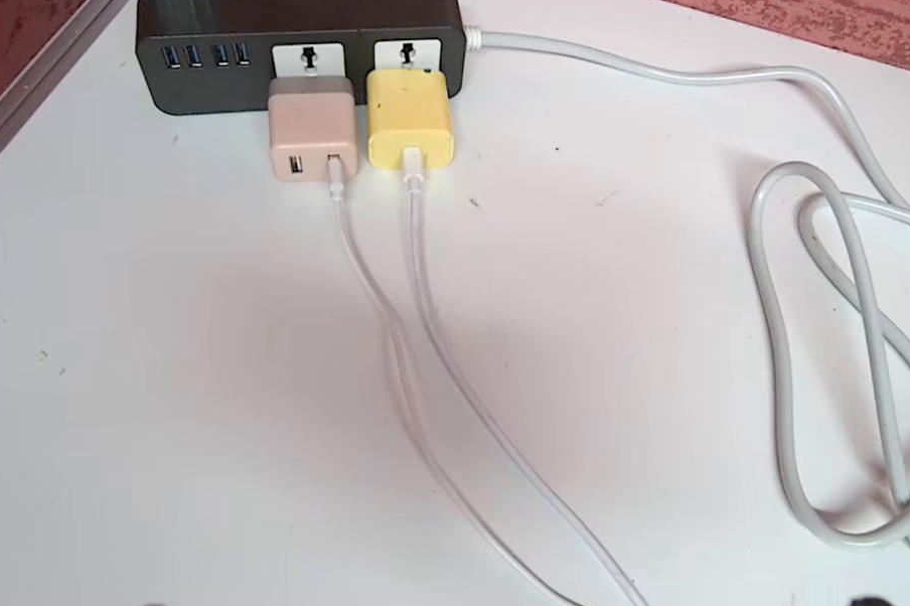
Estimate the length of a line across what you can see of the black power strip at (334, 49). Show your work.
Physical span ≈ 15.7 cm
Edges: (136, 53), (464, 47)
Apparent span = √((464 − 136)² + (53 − 47)²) = 328 px
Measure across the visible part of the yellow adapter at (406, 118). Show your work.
Physical span ≈ 4.1 cm
Edges: (368, 120), (450, 116)
Apparent span = √((450 − 368)² + (120 − 116)²) = 82 px
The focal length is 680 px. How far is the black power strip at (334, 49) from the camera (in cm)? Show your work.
Distance from the camera = focal length × physical span / apparent span = 680 × 15.7 / 328 = 32.5 cm
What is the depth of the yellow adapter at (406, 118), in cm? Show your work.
Distance from the camera = focal length × physical span / apparent span = 680 × 4.1 / 82 = 34.0 cm
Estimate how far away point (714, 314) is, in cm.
33.9
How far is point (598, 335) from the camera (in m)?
0.324
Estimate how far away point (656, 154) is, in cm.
39.1
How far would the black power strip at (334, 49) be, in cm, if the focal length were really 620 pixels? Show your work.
Distance from the camera = focal length × physical span / apparent span = 620 × 15.7 / 328 = 29.7 cm
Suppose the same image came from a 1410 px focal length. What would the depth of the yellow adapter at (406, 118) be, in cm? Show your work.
Distance from the camera = focal length × physical span / apparent span = 1410 × 4.1 / 82 = 70.5 cm
